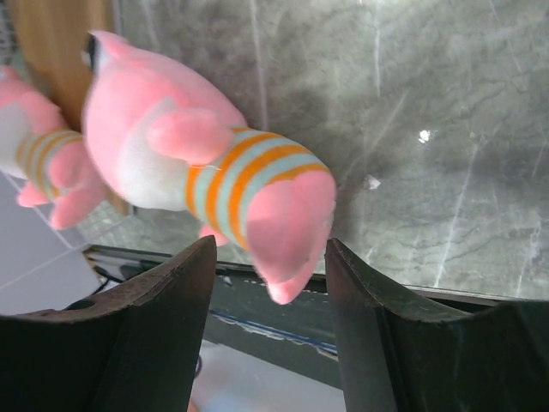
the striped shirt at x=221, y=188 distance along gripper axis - 34 mm.
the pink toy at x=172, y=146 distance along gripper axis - 40 mm.
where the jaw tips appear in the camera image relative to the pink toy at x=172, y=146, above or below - Below.
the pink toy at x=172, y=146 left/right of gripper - Left.
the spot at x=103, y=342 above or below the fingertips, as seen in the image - Below.
